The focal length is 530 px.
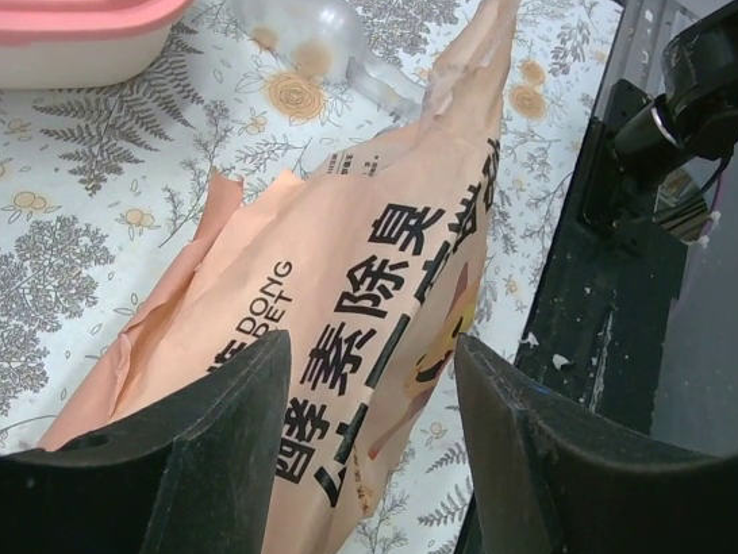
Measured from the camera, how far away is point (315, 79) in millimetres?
416

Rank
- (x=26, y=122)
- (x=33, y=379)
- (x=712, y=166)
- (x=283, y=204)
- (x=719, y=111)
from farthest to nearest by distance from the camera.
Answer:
(x=712, y=166), (x=719, y=111), (x=26, y=122), (x=33, y=379), (x=283, y=204)

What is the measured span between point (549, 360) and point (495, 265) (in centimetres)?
8.2

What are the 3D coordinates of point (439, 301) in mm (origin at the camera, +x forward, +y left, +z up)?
(203, -27, -10)

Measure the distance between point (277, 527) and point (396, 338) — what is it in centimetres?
6.2

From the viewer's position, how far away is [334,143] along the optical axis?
400mm

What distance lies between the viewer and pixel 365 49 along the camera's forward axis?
425 mm

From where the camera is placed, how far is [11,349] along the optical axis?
0.28m

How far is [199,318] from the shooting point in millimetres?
192

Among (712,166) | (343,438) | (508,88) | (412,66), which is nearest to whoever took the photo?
(343,438)

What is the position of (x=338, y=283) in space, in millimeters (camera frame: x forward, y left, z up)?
(183, 10, -2)

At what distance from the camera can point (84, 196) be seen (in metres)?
0.32

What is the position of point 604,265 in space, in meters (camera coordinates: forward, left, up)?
(0.447, -0.201, 0.010)

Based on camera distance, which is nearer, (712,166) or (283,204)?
(283,204)

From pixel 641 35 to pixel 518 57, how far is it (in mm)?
197

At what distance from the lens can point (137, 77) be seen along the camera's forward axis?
14.40 inches

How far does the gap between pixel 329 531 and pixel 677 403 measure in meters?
0.38

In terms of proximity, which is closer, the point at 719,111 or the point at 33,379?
the point at 33,379

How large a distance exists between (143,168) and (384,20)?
0.25 meters

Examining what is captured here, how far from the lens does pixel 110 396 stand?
177mm

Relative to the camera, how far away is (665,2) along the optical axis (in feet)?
2.09

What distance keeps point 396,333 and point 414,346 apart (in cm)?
4.3

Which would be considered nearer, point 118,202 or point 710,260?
point 118,202
